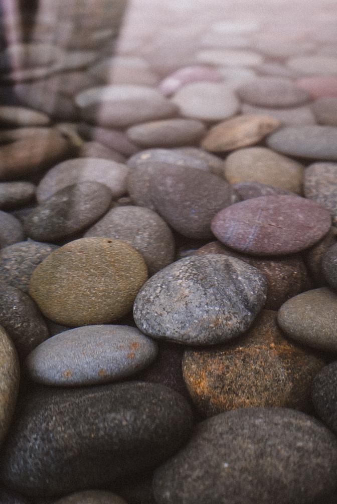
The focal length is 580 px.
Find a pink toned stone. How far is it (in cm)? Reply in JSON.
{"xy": [188, 78], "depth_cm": 56.2}
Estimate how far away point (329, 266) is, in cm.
30.9
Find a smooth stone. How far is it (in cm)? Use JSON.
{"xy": [251, 371], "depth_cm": 28.4}
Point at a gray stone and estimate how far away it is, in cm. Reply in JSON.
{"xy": [200, 300], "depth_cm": 29.3}
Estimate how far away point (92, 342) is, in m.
0.285
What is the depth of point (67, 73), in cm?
58.8
